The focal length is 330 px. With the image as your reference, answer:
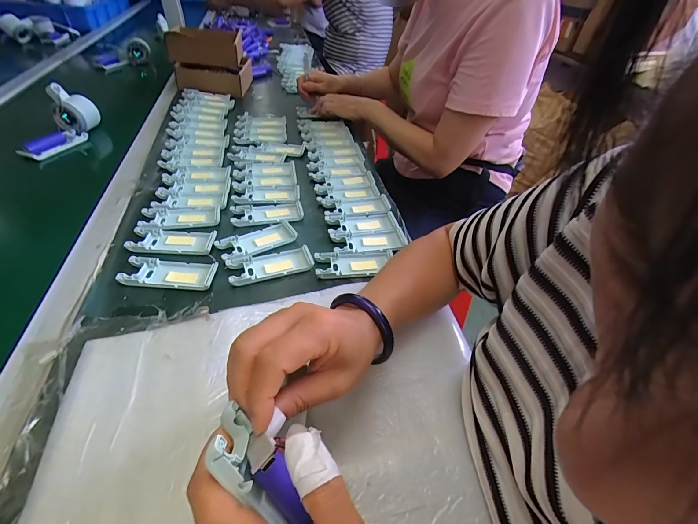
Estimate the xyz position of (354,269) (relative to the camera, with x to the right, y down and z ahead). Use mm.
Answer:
(7, 10, 429)

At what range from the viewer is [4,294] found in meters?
0.85

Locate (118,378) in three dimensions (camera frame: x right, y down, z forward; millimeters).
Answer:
(-208, 105, 293)

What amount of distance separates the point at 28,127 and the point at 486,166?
143.8cm

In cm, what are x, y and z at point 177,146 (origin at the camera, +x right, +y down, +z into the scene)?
(-32.1, -21.5, 60.9)

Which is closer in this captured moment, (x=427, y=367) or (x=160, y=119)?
(x=427, y=367)

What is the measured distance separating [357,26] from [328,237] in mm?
1309

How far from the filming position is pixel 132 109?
102.8 cm

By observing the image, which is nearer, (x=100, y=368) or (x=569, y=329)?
(x=569, y=329)

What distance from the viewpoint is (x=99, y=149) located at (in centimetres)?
65.2

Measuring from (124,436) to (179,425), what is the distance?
40 mm

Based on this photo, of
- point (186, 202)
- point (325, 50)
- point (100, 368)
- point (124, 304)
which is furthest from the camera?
point (325, 50)

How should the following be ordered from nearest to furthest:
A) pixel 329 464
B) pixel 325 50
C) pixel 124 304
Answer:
pixel 329 464 → pixel 124 304 → pixel 325 50

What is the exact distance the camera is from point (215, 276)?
0.40 meters

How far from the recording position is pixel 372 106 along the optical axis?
0.69m

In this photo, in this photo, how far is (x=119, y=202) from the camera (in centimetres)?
48.5

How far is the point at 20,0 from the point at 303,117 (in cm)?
121.5

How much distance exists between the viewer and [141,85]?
102.2 centimetres

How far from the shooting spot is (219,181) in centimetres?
54.7

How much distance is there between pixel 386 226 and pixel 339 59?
138.3cm

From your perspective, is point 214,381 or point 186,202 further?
point 186,202

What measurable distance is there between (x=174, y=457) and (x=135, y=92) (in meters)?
1.14

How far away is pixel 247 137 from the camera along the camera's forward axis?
2.179 ft
